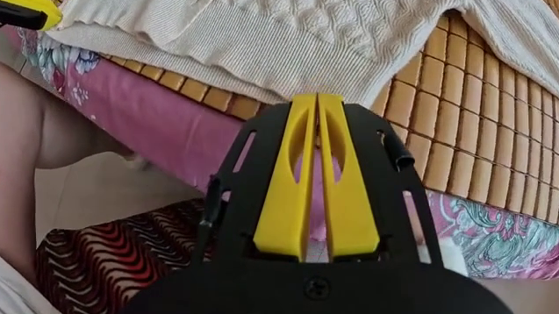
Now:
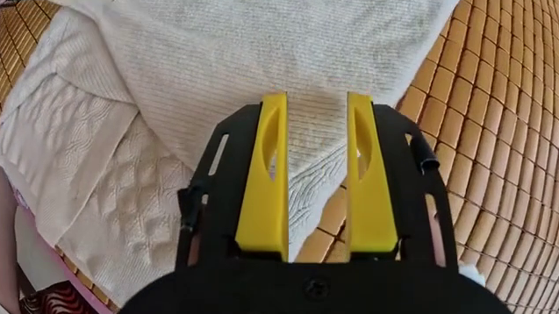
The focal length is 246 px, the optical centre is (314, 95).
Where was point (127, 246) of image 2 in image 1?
[268, 21]
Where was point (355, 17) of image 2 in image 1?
out of view
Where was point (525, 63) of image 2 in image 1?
out of view
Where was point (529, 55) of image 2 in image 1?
out of view
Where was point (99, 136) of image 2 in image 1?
out of view
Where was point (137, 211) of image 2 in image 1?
out of view
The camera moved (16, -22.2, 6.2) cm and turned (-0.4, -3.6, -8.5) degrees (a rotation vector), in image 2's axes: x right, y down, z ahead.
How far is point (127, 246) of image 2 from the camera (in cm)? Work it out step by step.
In image 1: (268, 21)
Lens distortion: too large to triangulate
Depth by eye: about 16.9 cm
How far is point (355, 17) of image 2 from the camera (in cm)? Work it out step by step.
In image 1: out of view, so can't triangulate
Depth by eye: about 27.3 cm
